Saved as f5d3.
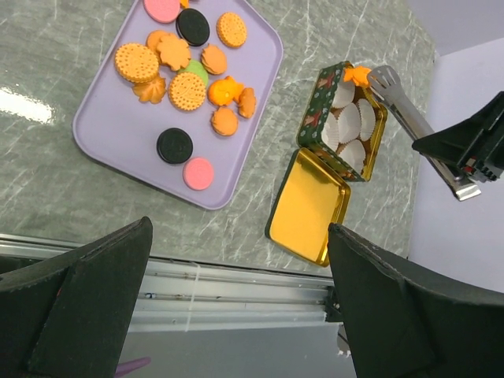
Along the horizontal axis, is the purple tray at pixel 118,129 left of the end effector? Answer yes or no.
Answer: yes
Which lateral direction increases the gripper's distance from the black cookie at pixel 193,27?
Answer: right
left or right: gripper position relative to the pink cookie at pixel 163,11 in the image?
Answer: right
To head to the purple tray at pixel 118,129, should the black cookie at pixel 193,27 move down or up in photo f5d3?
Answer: down
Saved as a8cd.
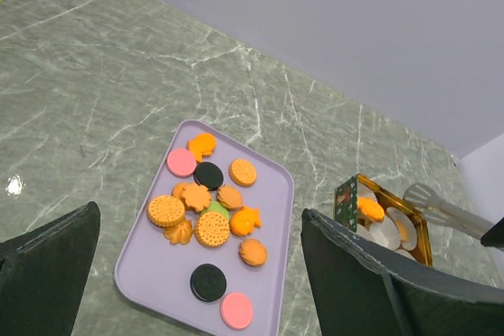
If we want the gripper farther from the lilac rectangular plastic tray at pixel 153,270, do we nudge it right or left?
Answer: right
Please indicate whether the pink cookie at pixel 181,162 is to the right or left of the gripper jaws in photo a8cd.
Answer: left
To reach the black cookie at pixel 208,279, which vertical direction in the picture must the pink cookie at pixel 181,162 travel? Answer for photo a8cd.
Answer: down
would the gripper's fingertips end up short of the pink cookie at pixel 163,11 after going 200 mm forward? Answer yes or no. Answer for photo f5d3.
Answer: yes
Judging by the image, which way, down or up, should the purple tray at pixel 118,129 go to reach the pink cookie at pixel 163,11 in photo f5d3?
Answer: up
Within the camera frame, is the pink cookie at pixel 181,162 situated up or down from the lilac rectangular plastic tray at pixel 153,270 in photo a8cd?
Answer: up
